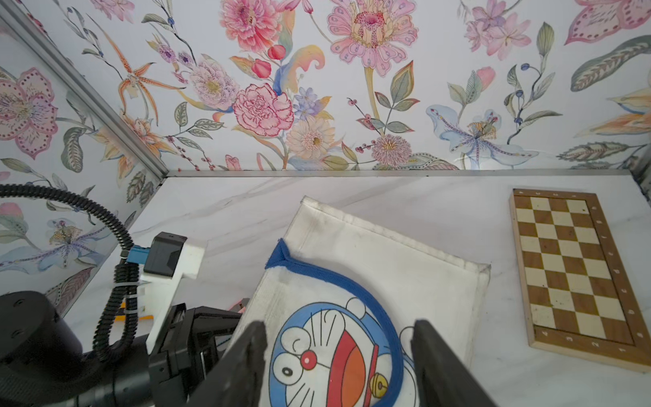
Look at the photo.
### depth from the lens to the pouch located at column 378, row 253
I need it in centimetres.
~27.7 centimetres

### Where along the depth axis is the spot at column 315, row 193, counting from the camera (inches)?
~25.5 inches

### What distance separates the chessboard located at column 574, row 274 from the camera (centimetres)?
~37.7 centimetres

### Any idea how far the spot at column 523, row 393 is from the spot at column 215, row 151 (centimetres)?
~78.3 centimetres

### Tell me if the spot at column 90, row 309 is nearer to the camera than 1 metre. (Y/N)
Y

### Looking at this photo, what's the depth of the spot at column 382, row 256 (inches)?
~10.9 inches

